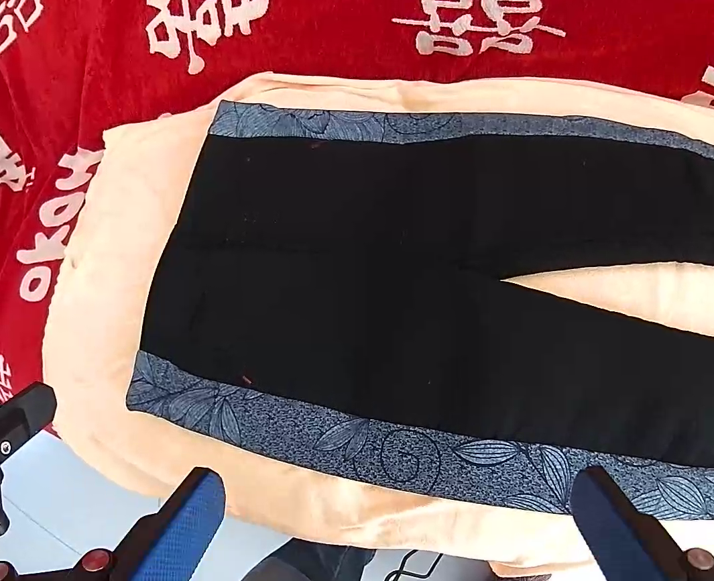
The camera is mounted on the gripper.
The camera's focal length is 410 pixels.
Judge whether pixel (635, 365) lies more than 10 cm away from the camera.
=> yes
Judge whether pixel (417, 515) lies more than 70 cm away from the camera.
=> no
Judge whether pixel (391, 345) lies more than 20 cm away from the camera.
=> yes
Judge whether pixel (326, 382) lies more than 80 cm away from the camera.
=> no
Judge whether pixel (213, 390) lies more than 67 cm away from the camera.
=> no
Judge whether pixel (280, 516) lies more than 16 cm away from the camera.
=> yes
